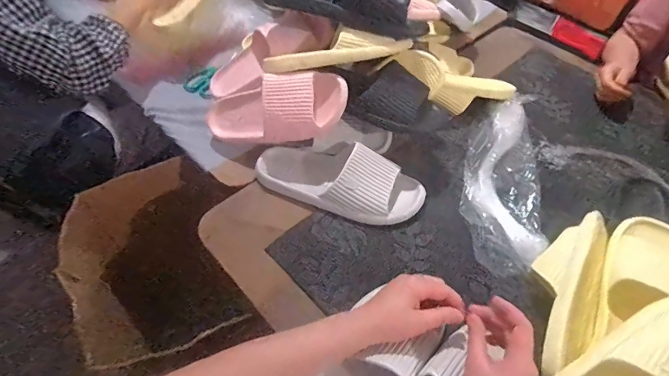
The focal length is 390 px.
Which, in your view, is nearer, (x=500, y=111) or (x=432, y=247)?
(x=432, y=247)

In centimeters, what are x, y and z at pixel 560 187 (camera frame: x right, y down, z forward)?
(41.3, -0.1, 70.0)

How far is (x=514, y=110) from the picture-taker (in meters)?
0.780

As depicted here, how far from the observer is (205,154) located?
28.76 inches

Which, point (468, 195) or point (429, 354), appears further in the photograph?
point (468, 195)

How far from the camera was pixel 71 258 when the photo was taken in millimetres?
681

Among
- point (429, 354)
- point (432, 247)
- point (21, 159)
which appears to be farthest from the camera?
point (21, 159)

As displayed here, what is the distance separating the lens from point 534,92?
0.870 m

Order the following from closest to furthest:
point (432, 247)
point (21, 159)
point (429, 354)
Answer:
point (429, 354)
point (432, 247)
point (21, 159)

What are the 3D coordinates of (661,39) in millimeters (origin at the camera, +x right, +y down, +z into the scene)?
(813, -370, 940)

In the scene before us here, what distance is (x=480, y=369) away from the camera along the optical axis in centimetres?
42.6

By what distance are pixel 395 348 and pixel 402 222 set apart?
22.1 centimetres

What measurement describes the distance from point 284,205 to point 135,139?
1.946 feet

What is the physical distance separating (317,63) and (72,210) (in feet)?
1.561

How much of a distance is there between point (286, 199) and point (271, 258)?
103 mm

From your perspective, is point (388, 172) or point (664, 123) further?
point (664, 123)

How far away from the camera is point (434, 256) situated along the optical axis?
2.002 ft

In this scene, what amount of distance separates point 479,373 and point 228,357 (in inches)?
11.01

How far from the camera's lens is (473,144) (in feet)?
2.440

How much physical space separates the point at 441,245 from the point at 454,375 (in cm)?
22.0

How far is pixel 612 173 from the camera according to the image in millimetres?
714

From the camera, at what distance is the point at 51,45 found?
0.597m

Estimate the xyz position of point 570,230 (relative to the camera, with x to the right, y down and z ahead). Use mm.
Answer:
(329, 60, 534)
